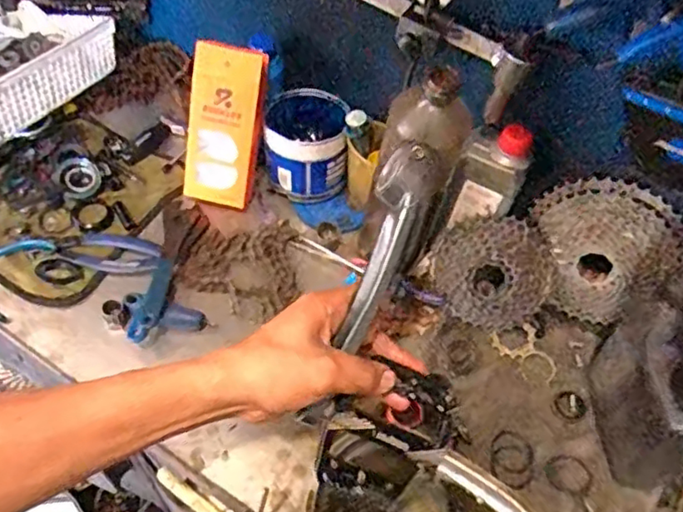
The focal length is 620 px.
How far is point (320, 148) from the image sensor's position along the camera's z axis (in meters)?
0.697

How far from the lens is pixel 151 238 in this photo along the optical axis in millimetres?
715

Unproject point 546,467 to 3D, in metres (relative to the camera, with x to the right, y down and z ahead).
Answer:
(0.201, 0.208, 0.615)

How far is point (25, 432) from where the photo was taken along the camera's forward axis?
0.367m

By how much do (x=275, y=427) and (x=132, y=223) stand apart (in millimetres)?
300

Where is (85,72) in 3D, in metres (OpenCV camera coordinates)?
(-0.322, -0.231, 0.769)

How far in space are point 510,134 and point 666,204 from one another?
0.160 meters

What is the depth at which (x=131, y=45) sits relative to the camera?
0.808m

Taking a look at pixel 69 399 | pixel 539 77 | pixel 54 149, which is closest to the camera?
pixel 69 399

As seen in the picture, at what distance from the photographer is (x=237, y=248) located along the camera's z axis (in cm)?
70.9

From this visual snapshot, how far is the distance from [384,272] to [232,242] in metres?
0.333

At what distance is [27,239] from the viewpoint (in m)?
0.684

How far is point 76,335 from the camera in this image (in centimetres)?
62.8

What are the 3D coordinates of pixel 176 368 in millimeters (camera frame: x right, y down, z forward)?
(-108, 74, 403)

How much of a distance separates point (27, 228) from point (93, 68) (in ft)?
0.738

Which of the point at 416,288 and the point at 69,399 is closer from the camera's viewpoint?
the point at 69,399

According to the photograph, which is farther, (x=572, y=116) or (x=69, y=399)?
(x=572, y=116)

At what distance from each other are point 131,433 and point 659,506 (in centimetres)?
50.2

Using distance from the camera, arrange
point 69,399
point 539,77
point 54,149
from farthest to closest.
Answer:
1. point 54,149
2. point 539,77
3. point 69,399

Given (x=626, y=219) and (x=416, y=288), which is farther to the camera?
(x=416, y=288)

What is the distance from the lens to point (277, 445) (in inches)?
23.44

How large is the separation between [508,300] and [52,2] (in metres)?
0.516

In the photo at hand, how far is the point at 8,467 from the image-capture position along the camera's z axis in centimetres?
36.0
